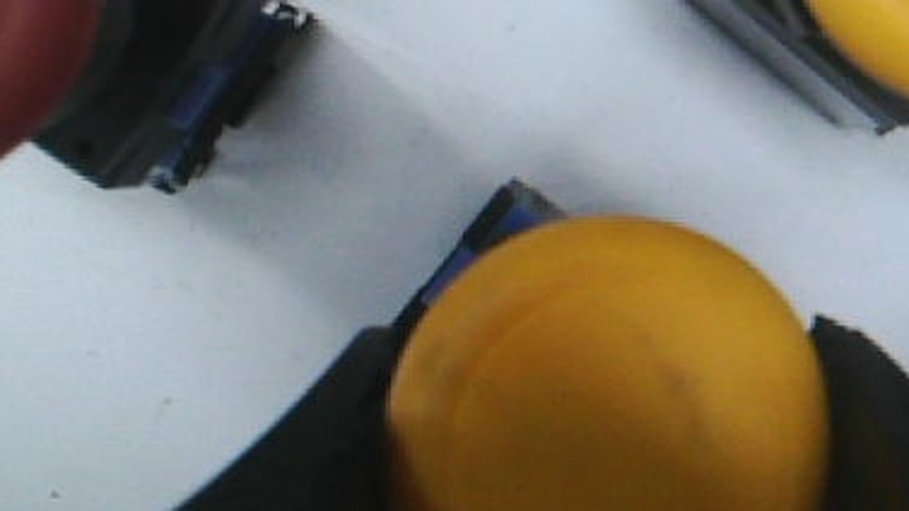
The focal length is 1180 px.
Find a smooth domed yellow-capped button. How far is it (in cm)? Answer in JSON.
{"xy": [608, 442], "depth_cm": 9.9}
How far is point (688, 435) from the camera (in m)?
0.100
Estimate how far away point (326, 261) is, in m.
0.170
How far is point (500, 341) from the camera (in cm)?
10.0
